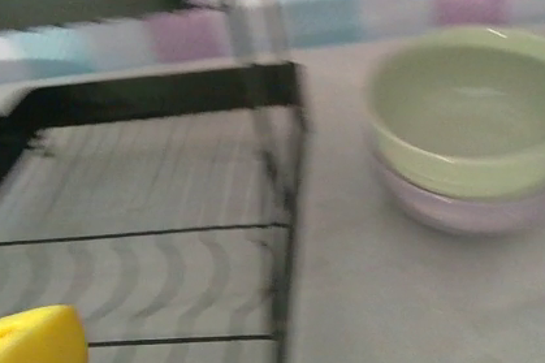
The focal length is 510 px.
<question>How far to the left or right of where the gripper is pointing is the pale green bowl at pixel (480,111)? Roughly is fine. Tell me briefly.</question>
<answer>Approximately 12 cm to the right.</answer>
